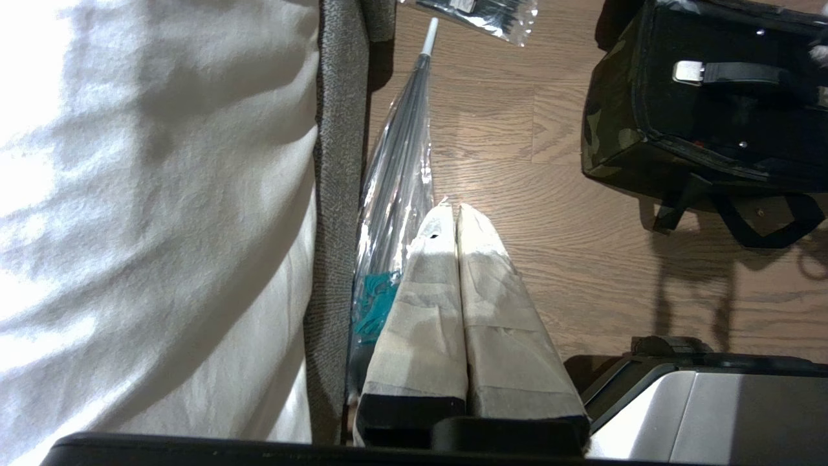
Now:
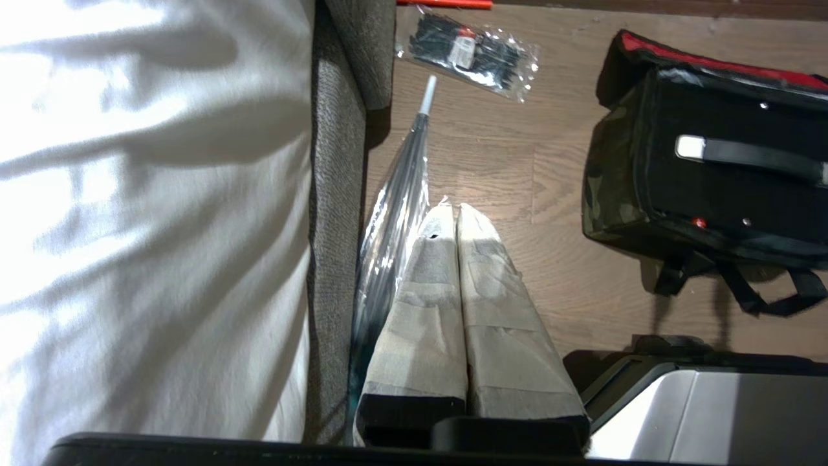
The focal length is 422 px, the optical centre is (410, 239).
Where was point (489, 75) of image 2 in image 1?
[489, 19]
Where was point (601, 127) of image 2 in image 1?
[599, 66]
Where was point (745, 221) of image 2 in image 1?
[742, 144]
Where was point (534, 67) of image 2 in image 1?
[534, 12]
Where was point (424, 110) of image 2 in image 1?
[426, 51]
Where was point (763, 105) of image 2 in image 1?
[760, 32]
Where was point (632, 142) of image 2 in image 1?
[631, 69]
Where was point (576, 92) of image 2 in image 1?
[575, 36]
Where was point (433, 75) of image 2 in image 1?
[435, 18]
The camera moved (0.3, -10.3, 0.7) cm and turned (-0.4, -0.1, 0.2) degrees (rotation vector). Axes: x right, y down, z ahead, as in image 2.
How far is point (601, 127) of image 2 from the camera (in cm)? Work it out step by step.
Match in image 1: (599, 66)
Lens distortion: small
Without the rotation = (599, 66) rotated by (0.4, 0.1, -0.2) degrees = (600, 62)
Parallax in y = 62 - 127 = -65 px
Pixels from centre = 62 - 239 = -177 px
Depth = (focal length * move down - pixels from centre * move ahead) / parallax = (422 * (-10.3) - (-177) * 0.7) / (-65) = (-4346.6 - (-123.9)) / (-65) = -4222.7 / (-65) = 65.0 cm
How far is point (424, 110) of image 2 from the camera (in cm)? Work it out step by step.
Match in image 1: (426, 51)
Lens distortion: small
Without the rotation = (426, 51) rotated by (0.4, 0.1, -0.2) degrees = (426, 47)
Parallax in y = 47 - 110 = -63 px
Pixels from centre = 47 - 239 = -192 px
Depth = (focal length * move down - pixels from centre * move ahead) / parallax = (422 * (-10.3) - (-192) * 0.7) / (-63) = (-4346.6 - (-134.4)) / (-63) = -4212.2 / (-63) = 66.9 cm
